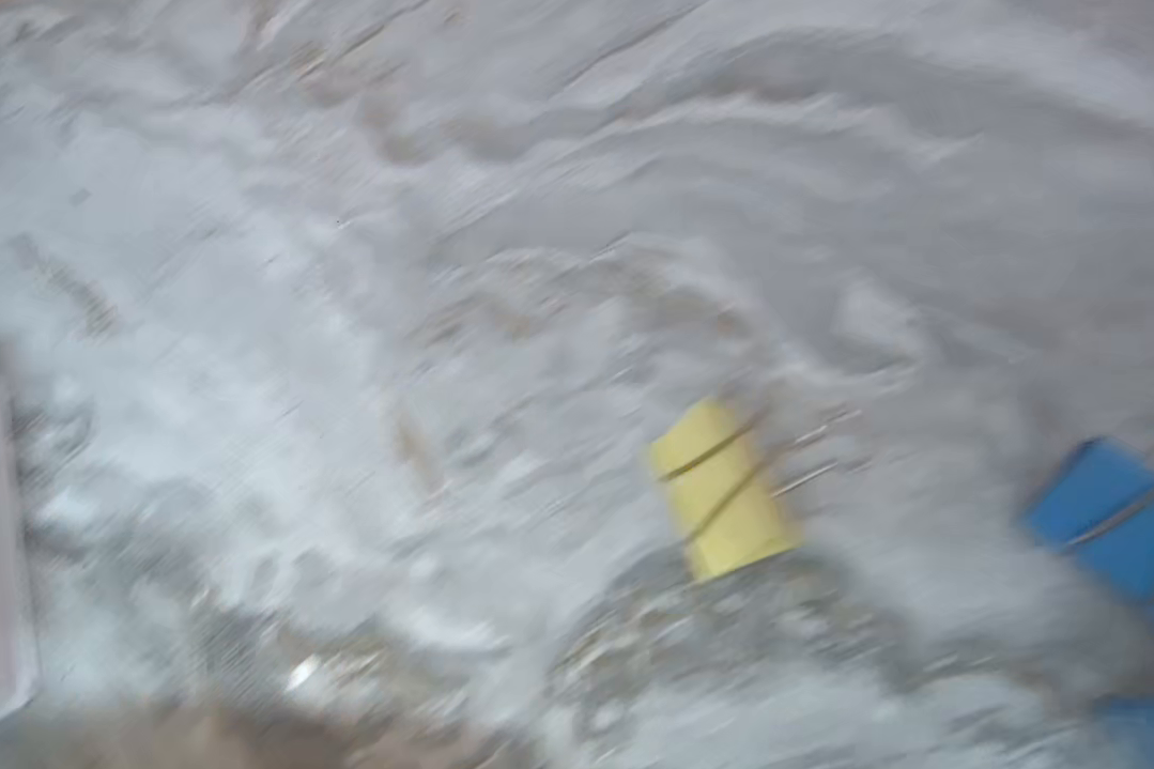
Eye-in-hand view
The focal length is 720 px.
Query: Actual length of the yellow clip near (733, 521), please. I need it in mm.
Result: 57 mm
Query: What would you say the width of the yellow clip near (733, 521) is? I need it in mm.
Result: 36 mm
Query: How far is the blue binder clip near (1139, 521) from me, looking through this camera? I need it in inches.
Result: 8.7 in
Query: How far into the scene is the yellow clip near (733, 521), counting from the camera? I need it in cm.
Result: 25.8 cm
